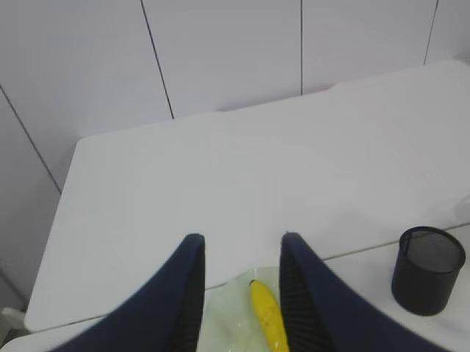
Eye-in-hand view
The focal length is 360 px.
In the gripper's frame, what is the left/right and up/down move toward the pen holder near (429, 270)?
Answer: Go 246 mm to the right and 227 mm down.
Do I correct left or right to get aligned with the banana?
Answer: I'd say right.
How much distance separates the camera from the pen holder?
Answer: I'd say 473 mm.
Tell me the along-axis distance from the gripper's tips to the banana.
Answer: Around 303 mm to go.
